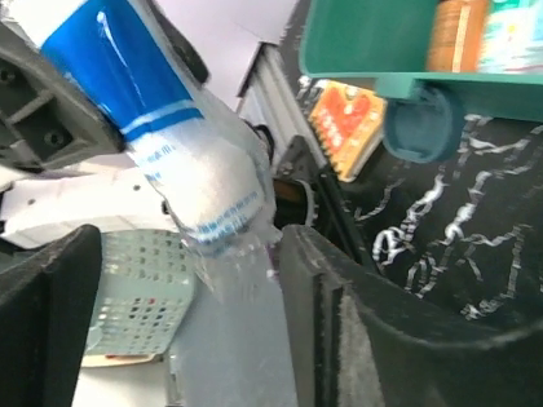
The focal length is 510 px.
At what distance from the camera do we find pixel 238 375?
0.64m

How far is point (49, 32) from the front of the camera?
4.71 inches

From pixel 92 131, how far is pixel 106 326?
749 millimetres

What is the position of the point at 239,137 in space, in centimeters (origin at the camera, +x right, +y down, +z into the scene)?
(-0.9, -1.8, 13.9)

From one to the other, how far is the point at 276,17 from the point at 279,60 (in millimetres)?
65

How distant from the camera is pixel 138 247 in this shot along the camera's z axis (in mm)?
792

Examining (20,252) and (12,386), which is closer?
(12,386)

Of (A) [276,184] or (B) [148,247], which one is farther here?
(B) [148,247]

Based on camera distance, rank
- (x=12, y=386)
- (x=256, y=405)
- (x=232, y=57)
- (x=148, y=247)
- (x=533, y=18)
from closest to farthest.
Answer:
(x=12, y=386) < (x=533, y=18) < (x=256, y=405) < (x=232, y=57) < (x=148, y=247)

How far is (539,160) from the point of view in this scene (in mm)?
307

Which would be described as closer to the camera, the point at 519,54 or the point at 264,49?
the point at 519,54

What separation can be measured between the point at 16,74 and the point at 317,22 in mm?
203

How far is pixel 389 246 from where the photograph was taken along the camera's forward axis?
417 mm

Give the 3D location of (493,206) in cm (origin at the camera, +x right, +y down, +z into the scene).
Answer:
(13.7, 0.1, 33.2)

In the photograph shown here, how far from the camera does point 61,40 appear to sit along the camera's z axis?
120 mm

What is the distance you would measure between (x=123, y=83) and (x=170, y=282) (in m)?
0.70

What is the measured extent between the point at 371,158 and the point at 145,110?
13.89 inches

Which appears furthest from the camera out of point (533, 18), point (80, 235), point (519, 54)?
point (519, 54)

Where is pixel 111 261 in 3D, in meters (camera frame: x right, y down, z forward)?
(-0.242, 0.088, 0.754)

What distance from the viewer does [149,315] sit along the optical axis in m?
0.83

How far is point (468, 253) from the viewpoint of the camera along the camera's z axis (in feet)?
1.13

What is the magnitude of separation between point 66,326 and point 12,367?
3.2cm

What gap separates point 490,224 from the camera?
332mm
